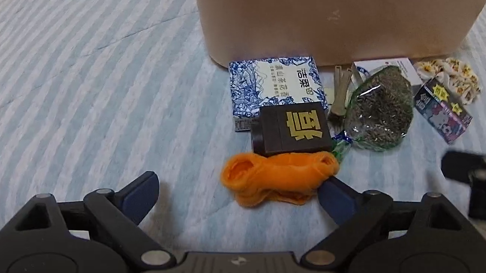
Q1. To put the flowered cloth located at x=451, y=77 at the image centre by turning the camera, should the camera turn right or left?
A1. right

Q2. Suppose a toy car drives from the flowered cloth located at x=451, y=77 straight to the photo's left side. Does it have to cross the middle of the photo?
A2. yes

